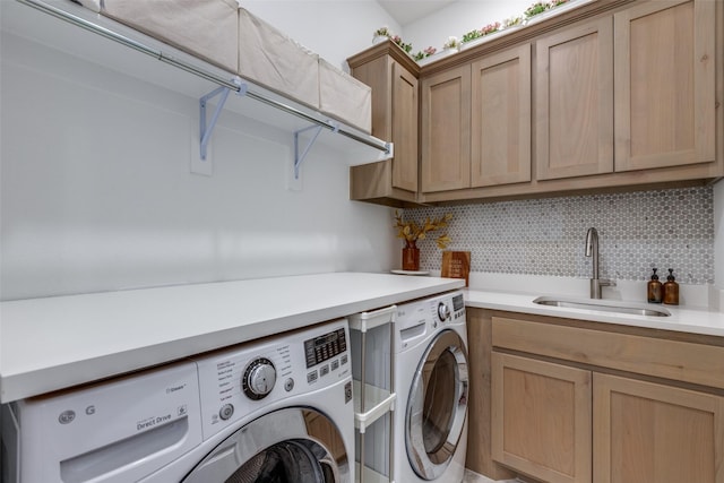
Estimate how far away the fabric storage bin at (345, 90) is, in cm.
162.1
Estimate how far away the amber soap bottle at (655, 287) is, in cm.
168.3
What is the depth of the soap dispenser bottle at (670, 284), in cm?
164.4
